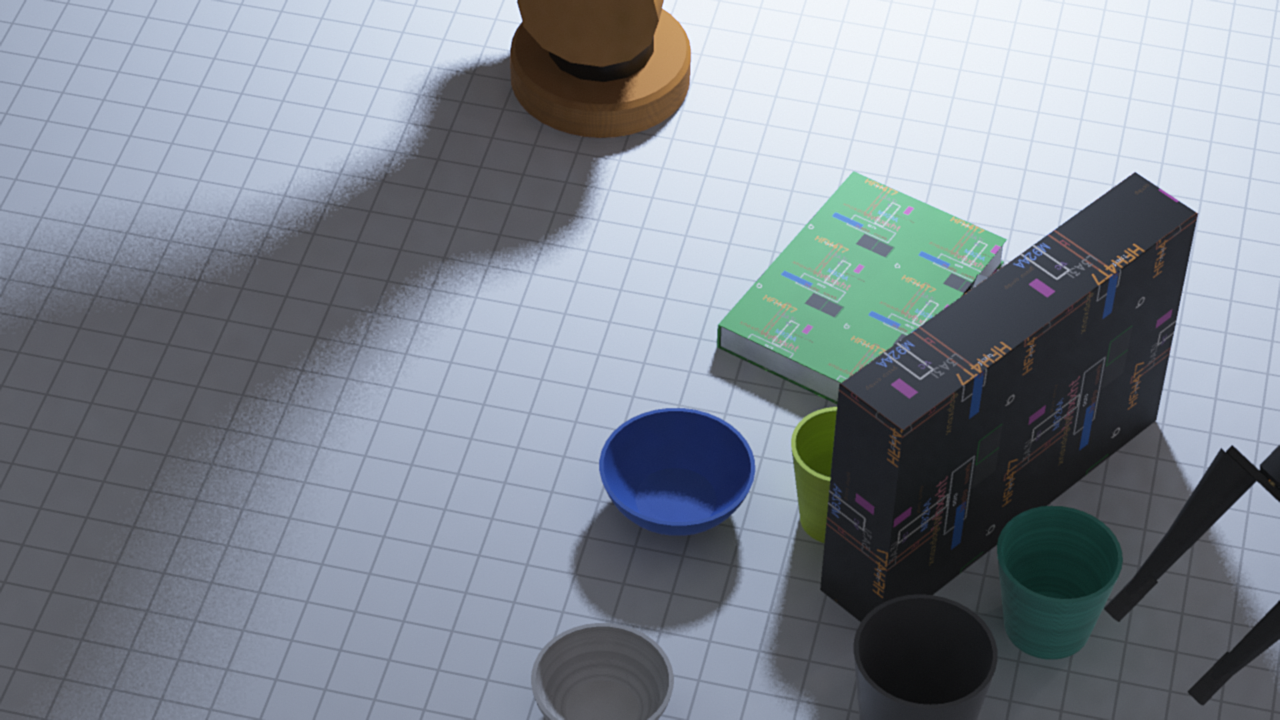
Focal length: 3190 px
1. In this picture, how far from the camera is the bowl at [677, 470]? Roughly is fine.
Somewhere near 2.2 metres.
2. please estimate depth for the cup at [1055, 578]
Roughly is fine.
It's roughly 2.1 metres from the lens.
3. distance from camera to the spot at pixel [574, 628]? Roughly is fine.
The camera is 2.1 metres from the spot at pixel [574, 628].
